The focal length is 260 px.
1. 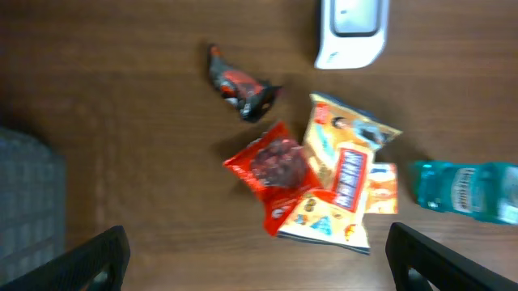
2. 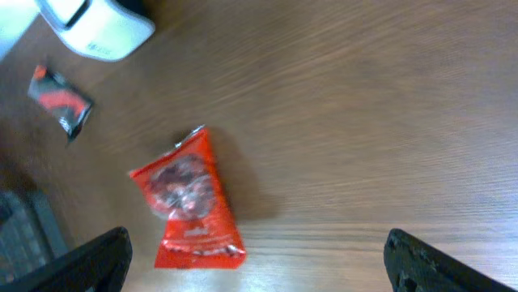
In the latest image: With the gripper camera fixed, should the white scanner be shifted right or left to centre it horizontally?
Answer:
Right.
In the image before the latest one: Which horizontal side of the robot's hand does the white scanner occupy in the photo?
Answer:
Right.
